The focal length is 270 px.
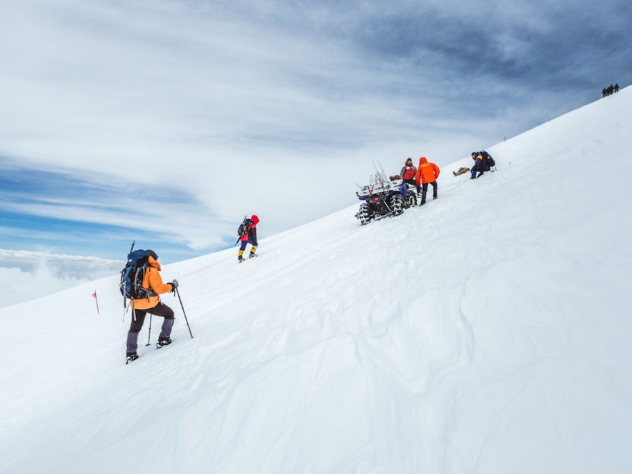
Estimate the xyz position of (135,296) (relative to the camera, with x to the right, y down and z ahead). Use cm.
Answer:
(-405, 134, 632)

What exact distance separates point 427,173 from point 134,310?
430 inches

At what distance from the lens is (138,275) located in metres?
6.24

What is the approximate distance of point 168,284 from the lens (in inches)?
255

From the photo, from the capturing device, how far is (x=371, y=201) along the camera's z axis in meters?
12.3

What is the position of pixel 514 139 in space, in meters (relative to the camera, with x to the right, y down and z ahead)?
(17.08, -8.35, 21.83)

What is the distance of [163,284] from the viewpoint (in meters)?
6.51

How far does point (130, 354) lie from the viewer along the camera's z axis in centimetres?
676

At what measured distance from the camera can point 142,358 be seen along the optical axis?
6.78 meters

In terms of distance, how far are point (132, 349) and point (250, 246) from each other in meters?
18.8

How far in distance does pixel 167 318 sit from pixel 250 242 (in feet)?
29.6

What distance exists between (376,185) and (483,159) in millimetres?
5702

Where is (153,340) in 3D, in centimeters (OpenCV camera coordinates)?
(-464, 297, 803)

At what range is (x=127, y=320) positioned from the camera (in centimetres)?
1060

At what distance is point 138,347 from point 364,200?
993cm

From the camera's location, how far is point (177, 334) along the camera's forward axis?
306 inches

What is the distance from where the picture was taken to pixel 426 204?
37.1 feet
